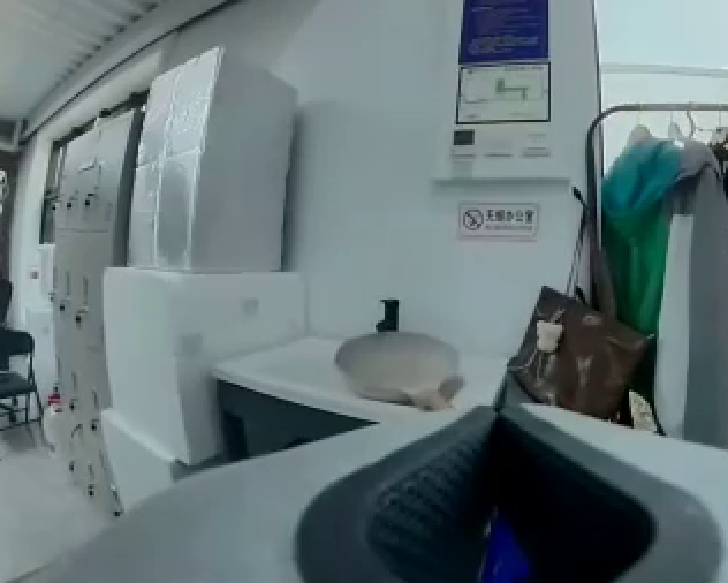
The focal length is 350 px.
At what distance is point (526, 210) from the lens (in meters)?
0.92

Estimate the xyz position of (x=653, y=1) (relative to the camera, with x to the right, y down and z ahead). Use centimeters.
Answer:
(117.3, -131.1, 84.4)

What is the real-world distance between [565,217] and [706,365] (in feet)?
1.85

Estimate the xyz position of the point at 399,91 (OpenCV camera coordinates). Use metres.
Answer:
(0.088, -0.699, 1.115)

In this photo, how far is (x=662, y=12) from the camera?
32.73 inches

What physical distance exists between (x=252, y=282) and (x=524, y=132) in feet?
3.08

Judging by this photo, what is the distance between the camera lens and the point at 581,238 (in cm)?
80.5

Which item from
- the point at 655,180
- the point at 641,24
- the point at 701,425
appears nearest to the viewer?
the point at 701,425

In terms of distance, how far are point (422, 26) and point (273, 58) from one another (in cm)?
74.0

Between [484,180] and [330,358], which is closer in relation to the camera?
[484,180]

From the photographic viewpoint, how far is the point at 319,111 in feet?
4.26

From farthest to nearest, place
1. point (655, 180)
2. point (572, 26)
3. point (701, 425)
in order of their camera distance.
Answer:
point (572, 26) → point (655, 180) → point (701, 425)

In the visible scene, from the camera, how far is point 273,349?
1184 mm

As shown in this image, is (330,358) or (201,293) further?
(330,358)

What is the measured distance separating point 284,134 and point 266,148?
0.11 m

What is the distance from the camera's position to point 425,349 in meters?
0.96

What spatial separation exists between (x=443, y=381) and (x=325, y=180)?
0.86 meters

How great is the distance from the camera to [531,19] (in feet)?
2.70

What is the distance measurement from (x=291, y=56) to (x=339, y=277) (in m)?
1.00

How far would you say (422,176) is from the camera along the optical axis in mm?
1091

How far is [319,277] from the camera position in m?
1.31

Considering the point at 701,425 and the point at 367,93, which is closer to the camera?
the point at 701,425

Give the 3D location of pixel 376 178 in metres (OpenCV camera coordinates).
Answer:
(0.031, -0.384, 1.178)
